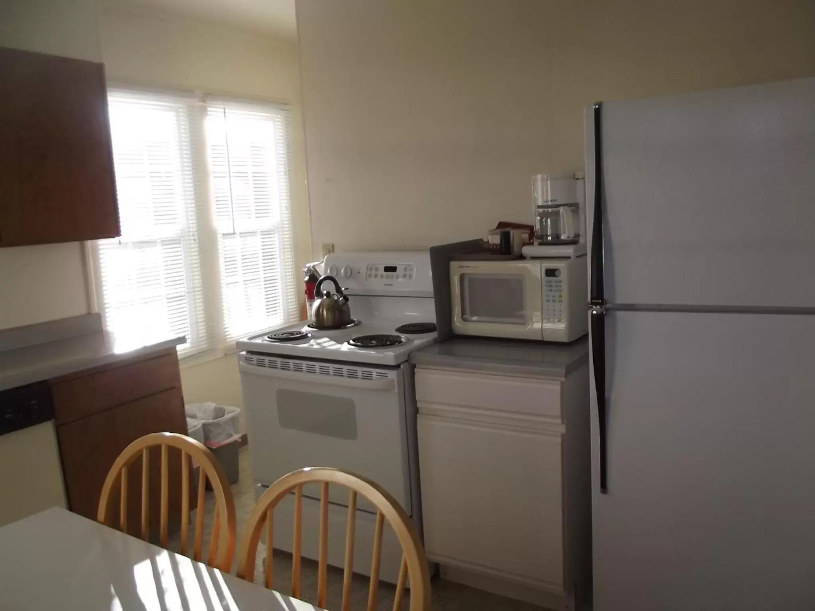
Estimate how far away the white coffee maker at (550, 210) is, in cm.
238.3
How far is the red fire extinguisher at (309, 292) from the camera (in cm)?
312.1
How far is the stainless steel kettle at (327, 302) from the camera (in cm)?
278.1
